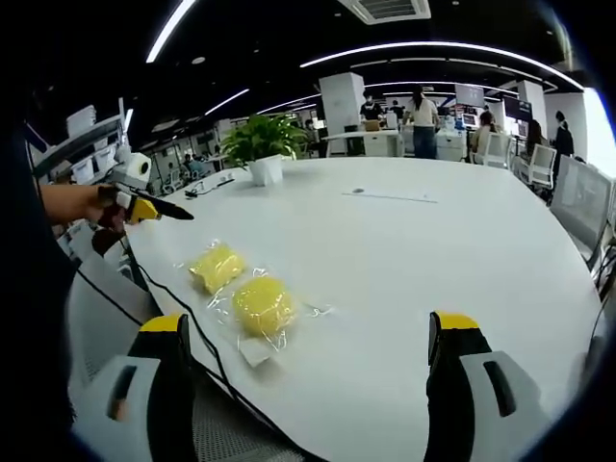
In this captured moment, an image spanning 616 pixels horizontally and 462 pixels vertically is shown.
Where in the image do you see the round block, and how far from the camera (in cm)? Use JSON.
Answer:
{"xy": [262, 304], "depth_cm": 22.7}

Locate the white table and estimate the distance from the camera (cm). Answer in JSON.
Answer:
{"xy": [415, 250], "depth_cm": 32.2}

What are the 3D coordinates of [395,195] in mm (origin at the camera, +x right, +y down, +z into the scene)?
(247, -89, 545)

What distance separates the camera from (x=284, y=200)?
2.182 ft

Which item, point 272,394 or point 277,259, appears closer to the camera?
point 272,394

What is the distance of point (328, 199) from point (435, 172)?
48.1 cm

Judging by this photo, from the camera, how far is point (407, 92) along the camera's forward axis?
16.201 feet

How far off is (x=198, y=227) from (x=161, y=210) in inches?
12.17

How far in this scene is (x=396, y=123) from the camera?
4.55m

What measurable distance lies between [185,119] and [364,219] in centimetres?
670.1

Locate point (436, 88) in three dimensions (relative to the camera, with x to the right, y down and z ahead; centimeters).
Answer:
(419.7, -458.5, 452.0)

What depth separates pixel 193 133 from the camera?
532.3 cm

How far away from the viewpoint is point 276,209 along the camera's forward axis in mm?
609

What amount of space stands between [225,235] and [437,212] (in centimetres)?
54.6

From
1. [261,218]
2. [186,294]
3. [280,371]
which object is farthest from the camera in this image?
[261,218]

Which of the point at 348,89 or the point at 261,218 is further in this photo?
the point at 348,89

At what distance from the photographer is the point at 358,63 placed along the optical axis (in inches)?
150.72

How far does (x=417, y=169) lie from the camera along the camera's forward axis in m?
0.75

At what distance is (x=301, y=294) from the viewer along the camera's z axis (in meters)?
0.29
